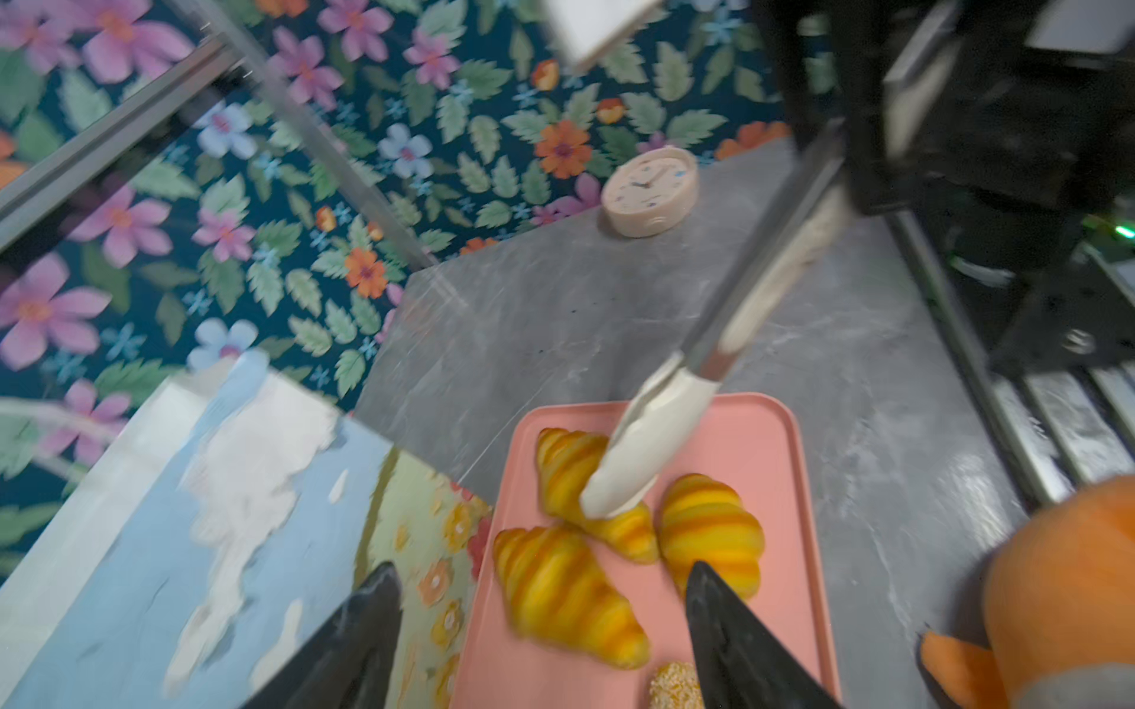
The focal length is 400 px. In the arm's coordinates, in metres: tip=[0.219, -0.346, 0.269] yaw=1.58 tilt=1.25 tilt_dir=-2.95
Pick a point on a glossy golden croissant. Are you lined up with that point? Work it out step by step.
Glossy golden croissant: at (707, 527)
Where the gripper would land if lowered vertically: (725, 685)
Offset right in the image ≈ 0.021 m (measured in the arm's xy plane; from this camera angle, the point appears left of the landing spot)
Offset up in the image ≈ 0.075 m
Image right, in the arm's axes = (cos(yaw), sin(yaw)) = (cos(1.58), sin(1.58)) = (-0.009, 1.000)
Image up, in the arm's axes = (-sin(yaw), cos(yaw)) = (-1.000, -0.009)
Move = offset right × image right + offset up × image up = 0.021 × (-0.009, 1.000) + 0.075 × (-1.000, -0.009) = (-0.075, 0.020) m
Goal = tip + move = (0.219, -0.346) + (-0.075, 0.020) = (0.144, -0.326) m
Distance to move = √((-0.075)² + 0.020²) = 0.078 m
Lined up (within 0.02 m)? 0.078 ≥ 0.02, so no
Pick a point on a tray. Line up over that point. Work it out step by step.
Tray: at (742, 446)
Where the gripper would land if lowered vertically: (725, 685)
Offset right in the image ≈ 0.060 m
Offset up in the image ≈ 0.145 m
Image right, in the arm's axes = (cos(yaw), sin(yaw)) = (cos(1.58), sin(1.58)) = (-0.009, 1.000)
Image up, in the arm's axes = (-sin(yaw), cos(yaw)) = (-1.000, -0.009)
Move = offset right × image right + offset up × image up = 0.060 × (-0.009, 1.000) + 0.145 × (-1.000, -0.009) = (-0.146, 0.059) m
Goal = tip + move = (0.219, -0.346) + (-0.146, 0.059) = (0.073, -0.287) m
Distance to move = √((-0.146)² + 0.059²) = 0.157 m
Lined up to begin with (within 0.02 m)? 0.157 ≥ 0.02, so no
